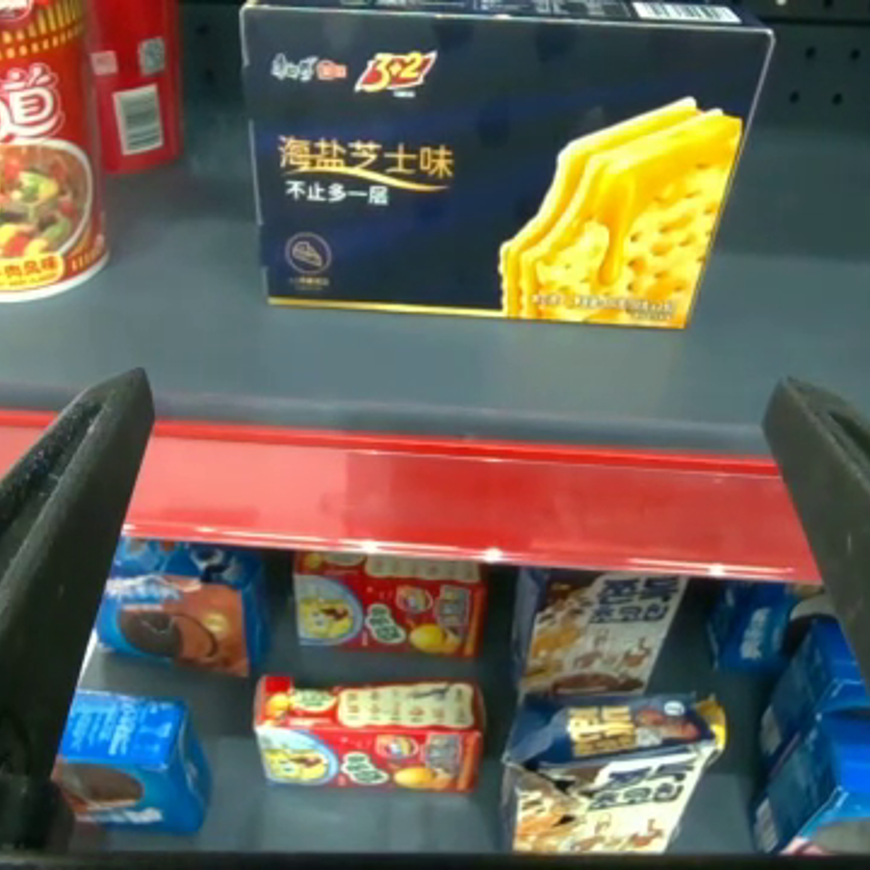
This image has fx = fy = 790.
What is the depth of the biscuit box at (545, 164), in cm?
24.8
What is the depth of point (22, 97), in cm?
24.7
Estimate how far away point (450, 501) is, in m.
0.241
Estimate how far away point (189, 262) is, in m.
0.308
